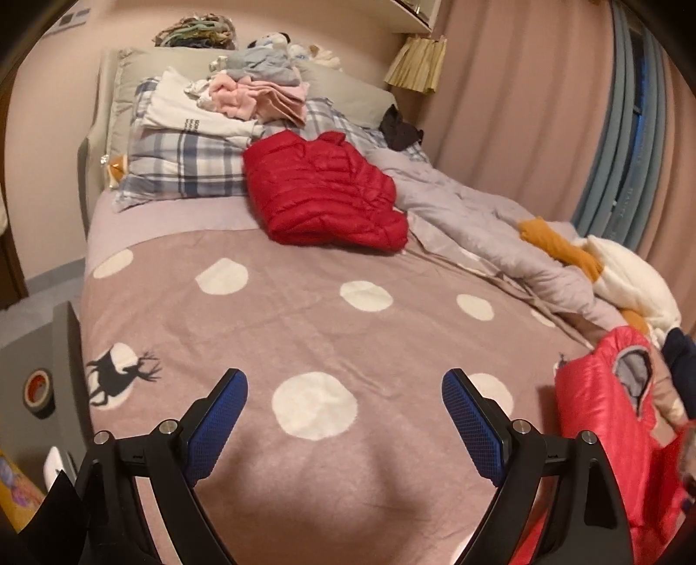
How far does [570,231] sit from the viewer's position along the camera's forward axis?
637mm

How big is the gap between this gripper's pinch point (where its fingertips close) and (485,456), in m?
0.080

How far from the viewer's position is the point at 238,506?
0.372ft

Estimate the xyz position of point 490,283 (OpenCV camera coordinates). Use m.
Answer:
(0.276, -0.030, 0.467)

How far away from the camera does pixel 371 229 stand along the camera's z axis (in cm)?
40.8

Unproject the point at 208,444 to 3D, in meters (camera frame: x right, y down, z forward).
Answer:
(-0.045, 0.047, 0.068)

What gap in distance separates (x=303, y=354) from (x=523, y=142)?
139.6 cm

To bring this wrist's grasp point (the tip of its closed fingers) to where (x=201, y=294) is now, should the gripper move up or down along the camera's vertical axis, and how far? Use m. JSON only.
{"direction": "up", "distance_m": 0.039}

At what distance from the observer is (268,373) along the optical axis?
0.204 metres

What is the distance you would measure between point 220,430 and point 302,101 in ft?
2.300

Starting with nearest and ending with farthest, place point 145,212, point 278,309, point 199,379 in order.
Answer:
point 199,379, point 278,309, point 145,212

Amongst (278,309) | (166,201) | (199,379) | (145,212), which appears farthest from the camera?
(166,201)

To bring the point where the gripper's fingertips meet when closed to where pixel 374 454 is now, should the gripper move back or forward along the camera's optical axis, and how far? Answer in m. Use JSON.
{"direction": "forward", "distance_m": 0.035}

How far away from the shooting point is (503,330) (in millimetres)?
344

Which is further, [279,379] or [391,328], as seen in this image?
[391,328]

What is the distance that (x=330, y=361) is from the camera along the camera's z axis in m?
0.232

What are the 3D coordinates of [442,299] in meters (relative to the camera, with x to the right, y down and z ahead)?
(0.136, 0.001, 0.369)

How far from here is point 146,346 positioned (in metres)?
0.179

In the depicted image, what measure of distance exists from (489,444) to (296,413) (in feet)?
0.481

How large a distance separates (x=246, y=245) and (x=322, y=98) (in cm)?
68.6

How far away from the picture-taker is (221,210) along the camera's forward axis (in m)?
0.443

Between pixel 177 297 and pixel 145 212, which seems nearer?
pixel 177 297

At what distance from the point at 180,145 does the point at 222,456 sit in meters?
0.563

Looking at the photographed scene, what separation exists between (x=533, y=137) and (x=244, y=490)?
1.515 metres

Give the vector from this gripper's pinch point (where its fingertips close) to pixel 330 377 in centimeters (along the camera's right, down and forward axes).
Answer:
(-1.4, 3.1, 8.6)

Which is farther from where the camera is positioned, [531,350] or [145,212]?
[145,212]

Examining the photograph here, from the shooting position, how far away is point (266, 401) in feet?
0.598
